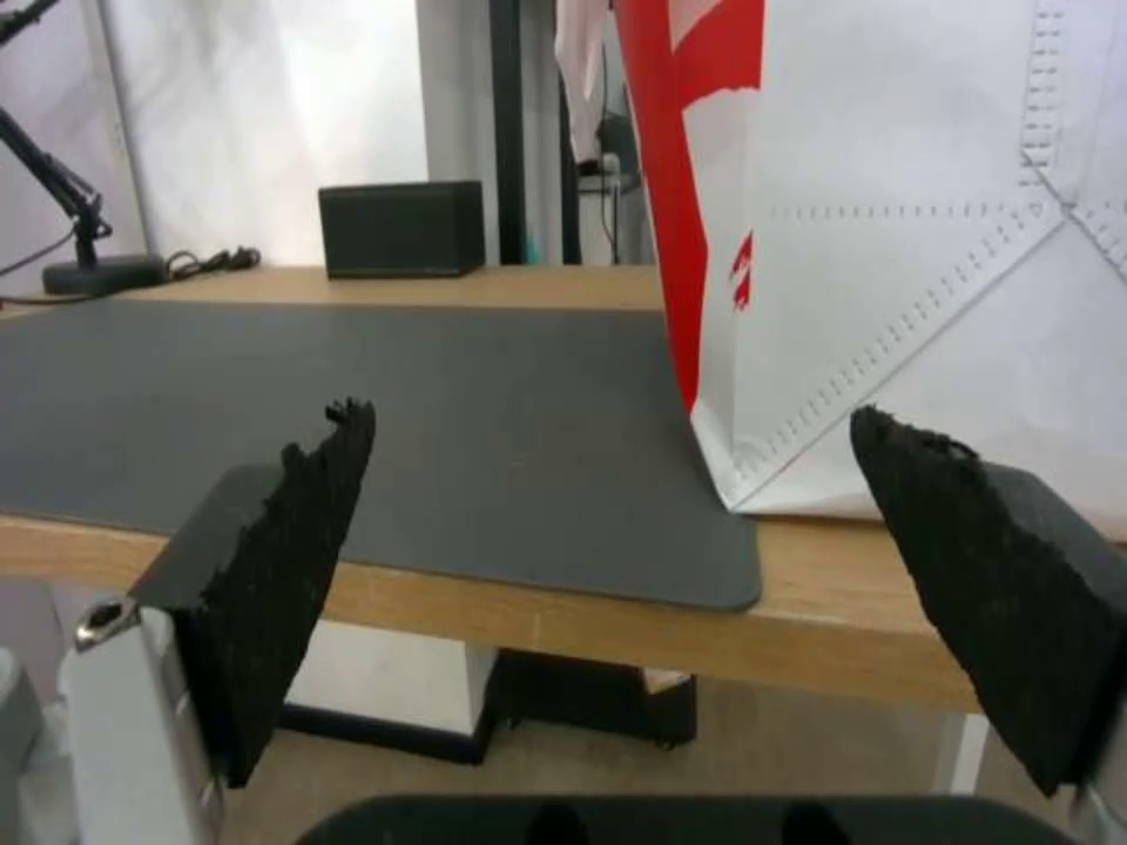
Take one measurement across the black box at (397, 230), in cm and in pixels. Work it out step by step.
Physical size ≈ 22.3 cm
Edges: (323, 234), (483, 227)
Apparent size = √((483 − 323)² + (234 − 227)²) = 160 px
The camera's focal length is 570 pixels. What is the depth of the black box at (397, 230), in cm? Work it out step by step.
Distance = focal length × physical size ÷ apparent size = 570 × 22.3 ÷ 160 = 79.4 cm
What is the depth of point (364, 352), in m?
0.51
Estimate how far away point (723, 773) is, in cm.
118.8
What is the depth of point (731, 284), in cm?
23.1
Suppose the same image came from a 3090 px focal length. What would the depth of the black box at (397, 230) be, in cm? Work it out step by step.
Distance = focal length × physical size ÷ apparent size = 3090 × 22.3 ÷ 160 = 430.7 cm
